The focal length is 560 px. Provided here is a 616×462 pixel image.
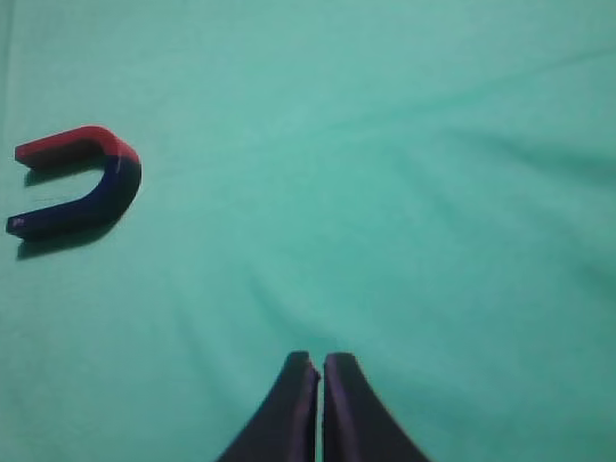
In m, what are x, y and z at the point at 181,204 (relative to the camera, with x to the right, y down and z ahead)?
(-0.078, -0.016, 0.347)

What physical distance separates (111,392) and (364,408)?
257mm

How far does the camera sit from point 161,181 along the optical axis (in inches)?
14.12

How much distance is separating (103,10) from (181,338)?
0.915 ft

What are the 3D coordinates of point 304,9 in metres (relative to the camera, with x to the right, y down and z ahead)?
(-0.003, -0.149, 0.378)

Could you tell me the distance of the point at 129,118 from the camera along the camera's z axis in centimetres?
38.9

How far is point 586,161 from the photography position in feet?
0.921

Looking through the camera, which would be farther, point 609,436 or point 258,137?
point 258,137

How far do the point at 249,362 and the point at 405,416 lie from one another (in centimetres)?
8.5

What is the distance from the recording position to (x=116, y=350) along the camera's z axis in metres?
0.321

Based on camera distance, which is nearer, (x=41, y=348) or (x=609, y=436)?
(x=609, y=436)

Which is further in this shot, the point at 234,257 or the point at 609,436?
the point at 234,257

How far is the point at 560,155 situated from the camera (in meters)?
0.286

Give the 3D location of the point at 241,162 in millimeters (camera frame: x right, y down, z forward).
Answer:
(-41, -42, 346)

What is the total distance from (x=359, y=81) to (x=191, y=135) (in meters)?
0.114

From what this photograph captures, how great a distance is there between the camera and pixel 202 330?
310 millimetres

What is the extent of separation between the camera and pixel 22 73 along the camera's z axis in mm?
441

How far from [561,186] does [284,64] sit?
0.187 meters

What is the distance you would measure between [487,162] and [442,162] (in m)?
0.024

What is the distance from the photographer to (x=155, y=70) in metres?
0.399

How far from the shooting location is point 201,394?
296 mm
